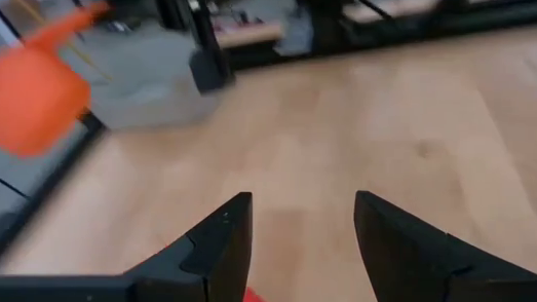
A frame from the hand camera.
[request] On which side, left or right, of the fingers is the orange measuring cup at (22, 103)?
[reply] Left.
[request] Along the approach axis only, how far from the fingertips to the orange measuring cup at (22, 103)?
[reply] 137 millimetres.
